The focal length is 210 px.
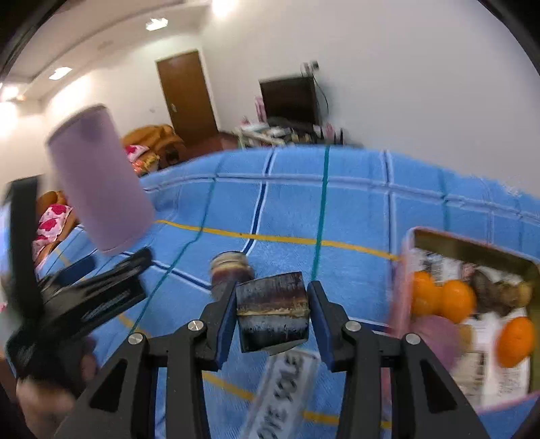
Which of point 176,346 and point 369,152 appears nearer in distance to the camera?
point 176,346

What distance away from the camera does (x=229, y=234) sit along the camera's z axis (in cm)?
25.6

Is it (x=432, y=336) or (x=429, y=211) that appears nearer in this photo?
(x=432, y=336)

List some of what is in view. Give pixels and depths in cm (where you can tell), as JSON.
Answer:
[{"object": "pink tin tray", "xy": [473, 247]}, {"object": "white label", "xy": [284, 388], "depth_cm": 11.7}]

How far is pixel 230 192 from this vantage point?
27.7 cm

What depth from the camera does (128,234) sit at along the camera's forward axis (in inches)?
10.64

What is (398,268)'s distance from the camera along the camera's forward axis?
164 mm

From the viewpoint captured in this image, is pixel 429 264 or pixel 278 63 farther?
pixel 278 63

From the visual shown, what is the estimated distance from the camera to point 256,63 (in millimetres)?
1802

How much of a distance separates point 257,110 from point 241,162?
2320 mm

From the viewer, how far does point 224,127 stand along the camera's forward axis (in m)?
3.670

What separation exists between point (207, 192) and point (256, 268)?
0.487 ft

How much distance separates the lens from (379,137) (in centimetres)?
116.5

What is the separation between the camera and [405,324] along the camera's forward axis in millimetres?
98

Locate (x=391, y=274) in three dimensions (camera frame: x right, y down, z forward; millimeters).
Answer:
(116, 40, 176)

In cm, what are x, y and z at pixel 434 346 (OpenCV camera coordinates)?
(9.1, 6.4, 7.7)

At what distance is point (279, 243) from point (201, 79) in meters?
4.502

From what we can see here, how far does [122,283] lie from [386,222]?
24.6 centimetres
